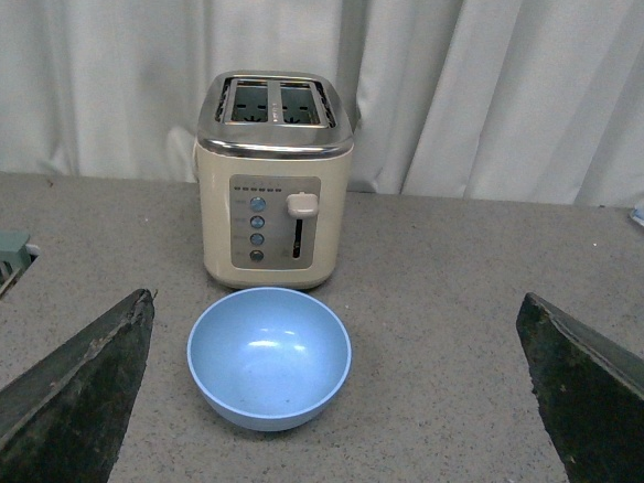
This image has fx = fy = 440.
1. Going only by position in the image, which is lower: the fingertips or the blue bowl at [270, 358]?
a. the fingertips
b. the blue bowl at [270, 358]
b
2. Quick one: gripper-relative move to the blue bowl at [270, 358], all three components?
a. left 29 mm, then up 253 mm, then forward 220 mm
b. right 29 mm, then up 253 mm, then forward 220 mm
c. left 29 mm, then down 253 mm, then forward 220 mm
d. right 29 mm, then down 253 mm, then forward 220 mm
c
